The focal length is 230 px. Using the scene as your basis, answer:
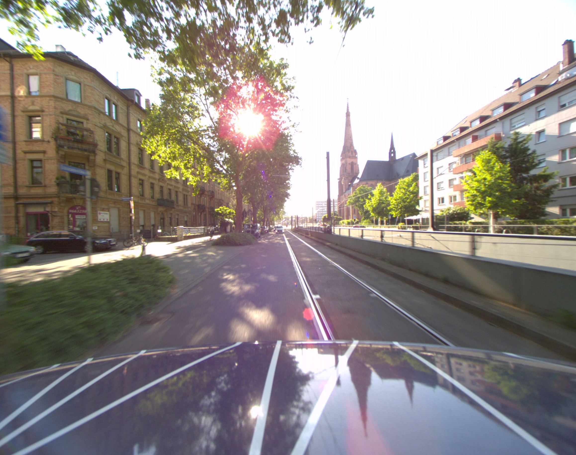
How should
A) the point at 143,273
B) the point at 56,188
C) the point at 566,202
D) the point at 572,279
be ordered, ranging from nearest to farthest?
1. the point at 143,273
2. the point at 572,279
3. the point at 56,188
4. the point at 566,202

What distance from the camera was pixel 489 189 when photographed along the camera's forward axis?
75.3ft

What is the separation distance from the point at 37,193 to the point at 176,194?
59.0ft

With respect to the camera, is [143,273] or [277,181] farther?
[277,181]

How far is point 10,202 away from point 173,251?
1577 cm

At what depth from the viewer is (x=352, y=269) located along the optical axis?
8.31 metres

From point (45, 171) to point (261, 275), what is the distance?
858 inches

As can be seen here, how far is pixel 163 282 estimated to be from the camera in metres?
5.28

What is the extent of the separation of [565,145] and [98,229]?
4735cm

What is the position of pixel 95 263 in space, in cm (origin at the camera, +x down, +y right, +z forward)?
(161, -853, 964)

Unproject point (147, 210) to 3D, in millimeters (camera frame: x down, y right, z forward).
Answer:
(-2056, -16888, 26438)

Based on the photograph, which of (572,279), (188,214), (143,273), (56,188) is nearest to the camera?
(143,273)

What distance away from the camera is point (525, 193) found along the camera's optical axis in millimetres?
24865

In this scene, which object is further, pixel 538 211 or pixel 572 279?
pixel 538 211

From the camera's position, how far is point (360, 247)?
1039cm

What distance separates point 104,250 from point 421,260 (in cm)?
1890

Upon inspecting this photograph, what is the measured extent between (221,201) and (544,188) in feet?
185

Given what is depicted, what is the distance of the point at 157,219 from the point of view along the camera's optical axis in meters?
28.6

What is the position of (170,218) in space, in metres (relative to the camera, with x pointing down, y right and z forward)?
(-1.25, -17.33, 32.50)

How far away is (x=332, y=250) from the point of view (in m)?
13.3

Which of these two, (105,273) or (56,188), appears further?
(56,188)

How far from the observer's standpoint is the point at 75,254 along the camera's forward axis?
45.0 feet

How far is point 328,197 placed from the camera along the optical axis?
17.5 m
